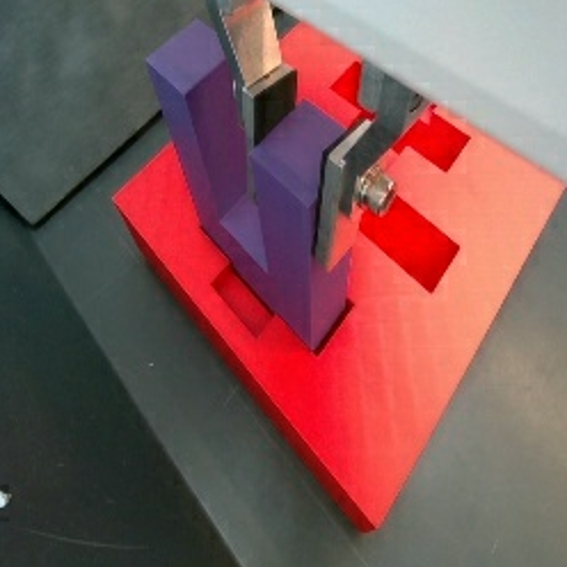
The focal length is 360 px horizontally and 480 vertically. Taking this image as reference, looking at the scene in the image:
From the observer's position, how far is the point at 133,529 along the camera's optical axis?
0.166m

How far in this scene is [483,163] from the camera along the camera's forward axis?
0.810 feet

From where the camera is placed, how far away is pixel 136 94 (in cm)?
34.5

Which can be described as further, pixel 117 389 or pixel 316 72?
pixel 316 72

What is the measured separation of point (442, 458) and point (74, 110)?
365 millimetres

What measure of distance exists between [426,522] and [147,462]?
16.9 centimetres

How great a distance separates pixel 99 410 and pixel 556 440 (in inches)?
11.19

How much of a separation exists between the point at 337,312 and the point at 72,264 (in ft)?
0.757

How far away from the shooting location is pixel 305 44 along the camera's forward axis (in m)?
0.307

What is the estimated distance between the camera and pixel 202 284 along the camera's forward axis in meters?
0.221

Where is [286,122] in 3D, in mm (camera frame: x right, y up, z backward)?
(1, 48, -141)

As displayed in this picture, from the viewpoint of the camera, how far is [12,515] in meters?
0.124

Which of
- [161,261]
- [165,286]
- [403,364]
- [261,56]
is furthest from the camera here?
[165,286]

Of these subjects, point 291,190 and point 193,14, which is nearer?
point 291,190

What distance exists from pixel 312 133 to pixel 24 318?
196mm

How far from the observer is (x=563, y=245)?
0.919 ft

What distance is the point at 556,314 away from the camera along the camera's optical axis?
25.9 centimetres

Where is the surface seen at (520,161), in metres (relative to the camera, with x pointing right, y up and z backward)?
(0.162, 0.063, -0.246)

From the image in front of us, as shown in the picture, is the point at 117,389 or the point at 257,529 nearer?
the point at 257,529

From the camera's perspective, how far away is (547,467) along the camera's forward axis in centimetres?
22.1

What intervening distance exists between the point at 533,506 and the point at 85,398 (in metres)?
0.271

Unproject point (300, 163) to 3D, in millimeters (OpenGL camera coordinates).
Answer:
(6, 33, -133)

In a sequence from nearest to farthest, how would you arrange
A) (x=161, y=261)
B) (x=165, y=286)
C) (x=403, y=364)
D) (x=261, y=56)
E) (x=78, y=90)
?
(x=261, y=56) → (x=403, y=364) → (x=161, y=261) → (x=165, y=286) → (x=78, y=90)
